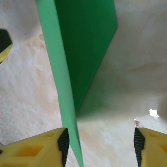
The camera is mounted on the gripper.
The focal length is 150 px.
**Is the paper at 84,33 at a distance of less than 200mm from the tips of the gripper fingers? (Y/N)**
Y

